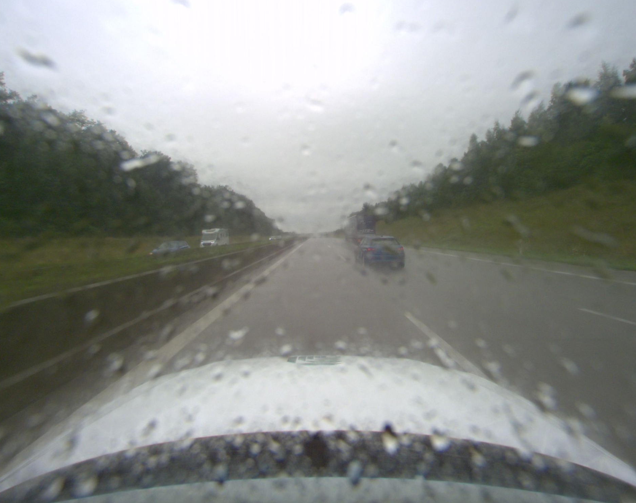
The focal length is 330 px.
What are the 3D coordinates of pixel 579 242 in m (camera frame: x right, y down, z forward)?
(16.45, -0.61, 21.16)

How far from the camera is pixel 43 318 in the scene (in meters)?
3.29

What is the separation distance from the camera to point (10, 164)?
41565 millimetres

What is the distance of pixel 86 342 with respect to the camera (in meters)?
3.80

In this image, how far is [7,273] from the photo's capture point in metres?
5.69

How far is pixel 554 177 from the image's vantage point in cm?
3508

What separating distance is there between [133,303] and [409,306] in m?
4.84

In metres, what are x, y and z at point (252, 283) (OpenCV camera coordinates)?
(-2.04, 0.96, 10.05)

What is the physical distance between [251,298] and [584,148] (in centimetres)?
3981

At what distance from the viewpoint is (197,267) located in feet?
24.7

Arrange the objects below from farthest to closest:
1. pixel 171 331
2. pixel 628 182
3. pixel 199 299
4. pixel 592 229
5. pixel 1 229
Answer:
pixel 1 229
pixel 628 182
pixel 592 229
pixel 199 299
pixel 171 331

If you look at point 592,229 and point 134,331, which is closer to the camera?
point 134,331

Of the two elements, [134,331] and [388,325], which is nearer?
[134,331]

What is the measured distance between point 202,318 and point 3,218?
52754mm

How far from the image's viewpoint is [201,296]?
753 centimetres

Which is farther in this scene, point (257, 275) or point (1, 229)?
point (1, 229)

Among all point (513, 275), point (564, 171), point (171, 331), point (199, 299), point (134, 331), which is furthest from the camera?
point (564, 171)

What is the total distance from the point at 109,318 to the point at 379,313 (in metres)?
4.42

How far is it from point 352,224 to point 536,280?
3337 centimetres

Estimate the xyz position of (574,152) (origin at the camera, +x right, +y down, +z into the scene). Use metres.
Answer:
(26.15, -10.04, 33.71)

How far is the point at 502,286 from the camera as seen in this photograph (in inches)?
368

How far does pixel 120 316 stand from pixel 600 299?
952 centimetres

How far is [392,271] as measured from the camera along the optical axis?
12.2m
